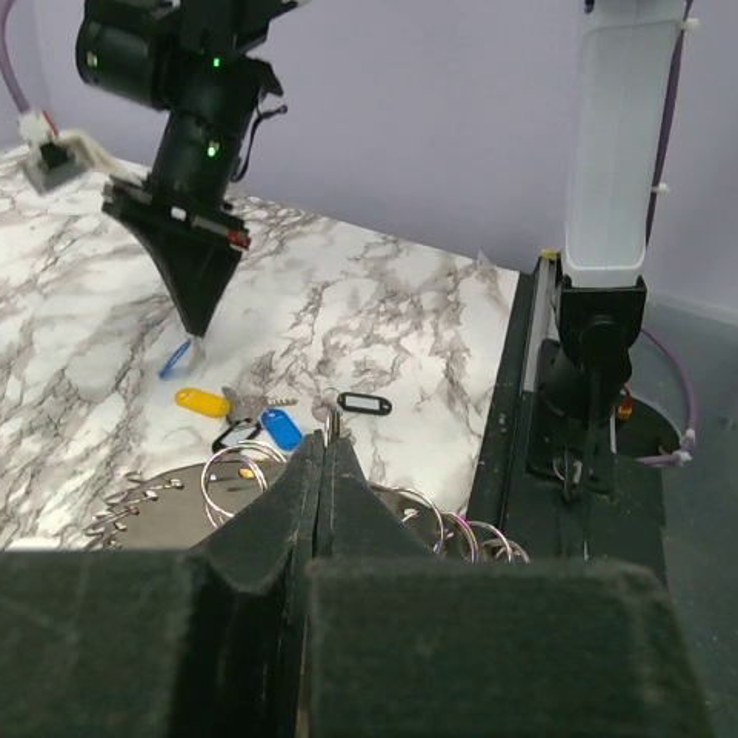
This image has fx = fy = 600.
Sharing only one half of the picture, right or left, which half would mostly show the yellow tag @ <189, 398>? left
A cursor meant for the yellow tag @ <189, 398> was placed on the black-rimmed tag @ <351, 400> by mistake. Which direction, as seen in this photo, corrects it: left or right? left
